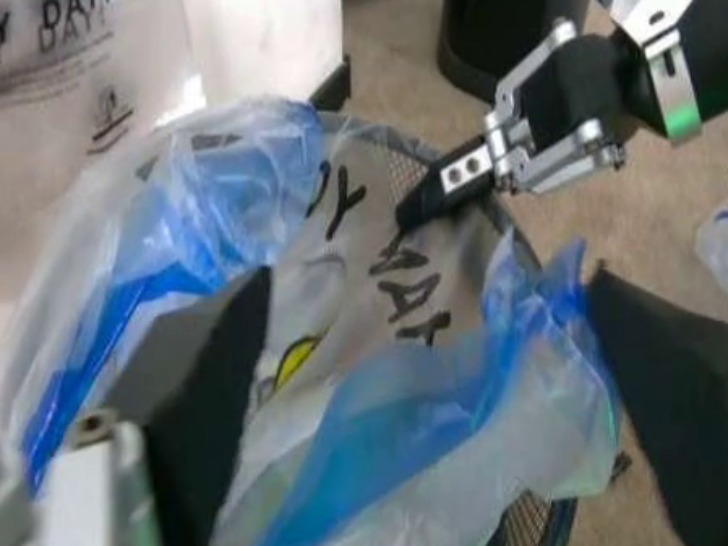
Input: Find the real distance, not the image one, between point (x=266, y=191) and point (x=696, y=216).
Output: 71.3 centimetres
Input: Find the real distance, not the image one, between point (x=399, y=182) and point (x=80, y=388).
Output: 17.0 centimetres
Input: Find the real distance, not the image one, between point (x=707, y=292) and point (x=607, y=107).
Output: 56.7 centimetres
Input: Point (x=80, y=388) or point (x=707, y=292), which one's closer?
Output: Point (x=80, y=388)
